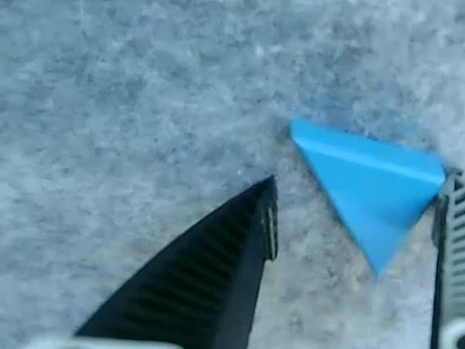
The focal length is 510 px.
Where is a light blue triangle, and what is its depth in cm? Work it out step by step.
Location: (370, 186)
Edges: (331, 200), (411, 149)
Span in pixels = √((411 − 331)² + (200 − 149)²) = 95 px
Actual span ≈ 2.1 cm
Depth = focal length × actual span / span in pixels = 510 × 2.1 / 95 = 11.3 cm
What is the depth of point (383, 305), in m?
0.144
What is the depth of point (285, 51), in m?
0.098
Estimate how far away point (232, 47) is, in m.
0.097
